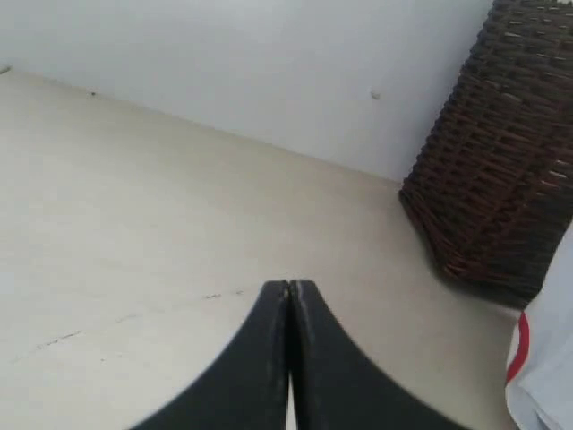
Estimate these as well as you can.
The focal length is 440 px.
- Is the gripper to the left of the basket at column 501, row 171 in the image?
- yes
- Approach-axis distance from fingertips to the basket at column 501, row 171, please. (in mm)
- approximately 325 millimeters
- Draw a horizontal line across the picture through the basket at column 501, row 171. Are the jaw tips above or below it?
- below
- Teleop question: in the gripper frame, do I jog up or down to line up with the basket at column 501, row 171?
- down
